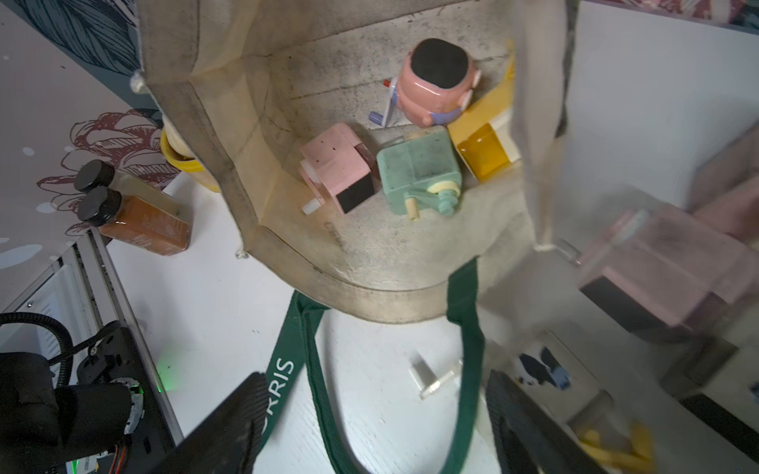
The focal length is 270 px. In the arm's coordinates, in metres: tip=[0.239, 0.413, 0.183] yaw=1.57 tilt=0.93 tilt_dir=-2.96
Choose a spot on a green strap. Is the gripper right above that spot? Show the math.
Green strap: pixel (306, 310)
Going straight down, the gripper lands at: (422, 378)
Error right in the image ≈ -0.111 m
Error up in the image ≈ 0.056 m
Image right, in the arm's axes = (cos(yaw), sin(yaw)) = (cos(1.57), sin(1.57)) = (0.001, 1.000)
Image up, in the arm's axes = (-sin(yaw), cos(yaw)) = (-1.000, 0.001)
Move = error right × image right + error up × image up = -0.111 × (0.001, 1.000) + 0.056 × (-1.000, 0.001) = (-0.056, -0.111) m
Target = tip + move = (0.239, 0.413) + (-0.056, -0.111) = (0.183, 0.302) m
Length of the move = √((-0.056)² + (-0.111)²) = 0.124 m
Lined up (within 0.02 m)? 0.124 ≥ 0.02, so no
